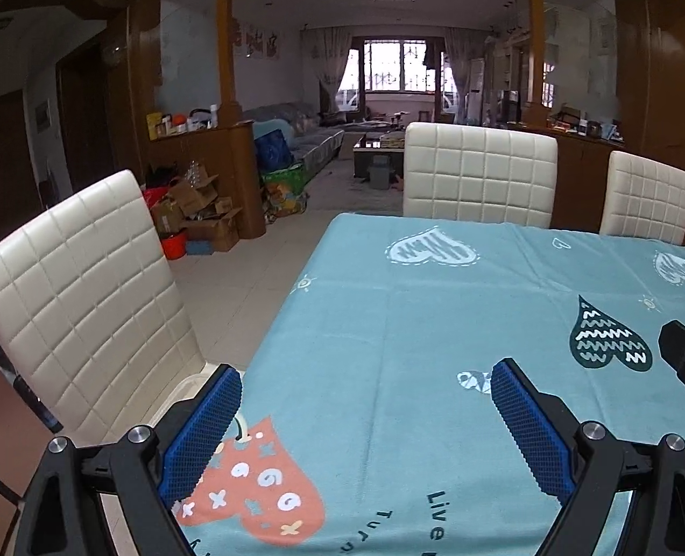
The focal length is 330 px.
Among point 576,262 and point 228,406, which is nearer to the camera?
point 228,406

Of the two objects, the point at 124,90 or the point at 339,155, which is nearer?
the point at 124,90

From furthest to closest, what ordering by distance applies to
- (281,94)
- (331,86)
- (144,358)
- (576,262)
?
(331,86), (281,94), (144,358), (576,262)

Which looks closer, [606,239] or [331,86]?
[606,239]

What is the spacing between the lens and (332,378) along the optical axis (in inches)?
13.69

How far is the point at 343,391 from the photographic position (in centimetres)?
33.1

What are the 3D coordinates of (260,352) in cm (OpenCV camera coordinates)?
(-10.1, 9.1, 39.2)

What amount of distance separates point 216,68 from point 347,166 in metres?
2.256

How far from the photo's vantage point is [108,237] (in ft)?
1.577

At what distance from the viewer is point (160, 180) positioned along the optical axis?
2112mm

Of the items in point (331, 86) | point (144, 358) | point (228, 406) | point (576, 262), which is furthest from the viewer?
point (331, 86)

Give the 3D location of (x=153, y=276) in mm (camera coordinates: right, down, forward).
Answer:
(-378, -1, 584)

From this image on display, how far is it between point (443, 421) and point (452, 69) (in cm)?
586.2

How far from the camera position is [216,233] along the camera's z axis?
2209 mm

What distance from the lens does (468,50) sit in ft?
14.048

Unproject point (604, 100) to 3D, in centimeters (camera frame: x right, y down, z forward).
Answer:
(188.4, -130.4, 158.0)

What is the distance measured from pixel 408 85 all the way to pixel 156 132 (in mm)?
4388

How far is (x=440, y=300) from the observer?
1.475 ft

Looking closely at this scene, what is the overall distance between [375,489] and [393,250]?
16.40 inches

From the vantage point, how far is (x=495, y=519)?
7.58 inches

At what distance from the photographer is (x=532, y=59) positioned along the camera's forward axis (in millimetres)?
1450

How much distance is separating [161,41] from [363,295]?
2799 mm

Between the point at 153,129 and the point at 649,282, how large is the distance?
2.914 metres
